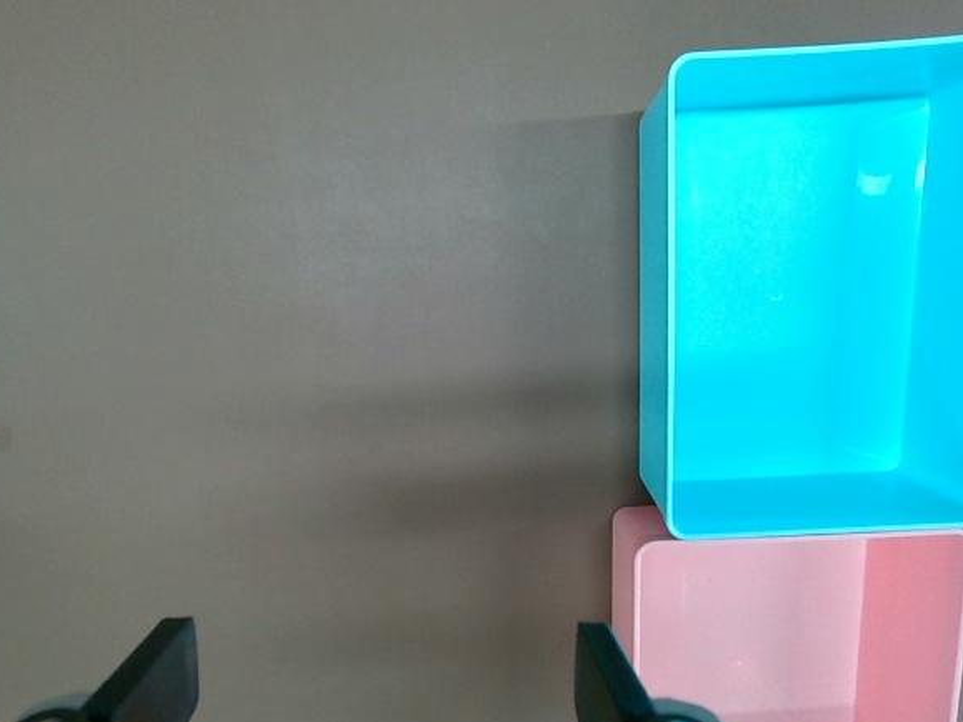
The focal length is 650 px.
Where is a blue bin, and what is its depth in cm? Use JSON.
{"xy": [803, 167], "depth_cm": 50.1}
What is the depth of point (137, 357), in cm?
53.8
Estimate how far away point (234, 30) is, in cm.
49.4
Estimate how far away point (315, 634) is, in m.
0.576
